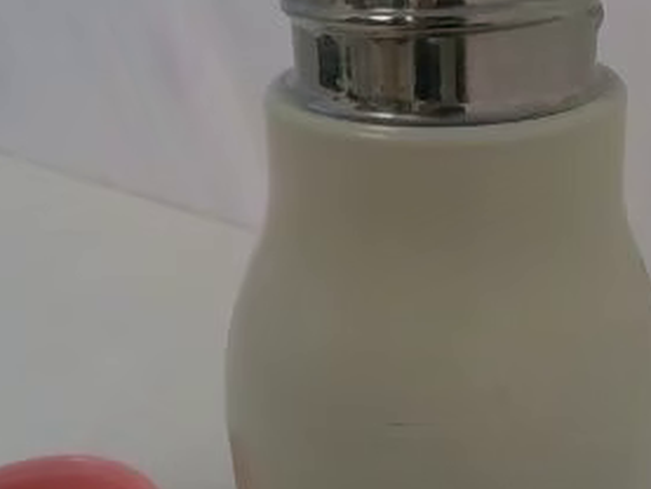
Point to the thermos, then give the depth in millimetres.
(450, 417), 112 mm
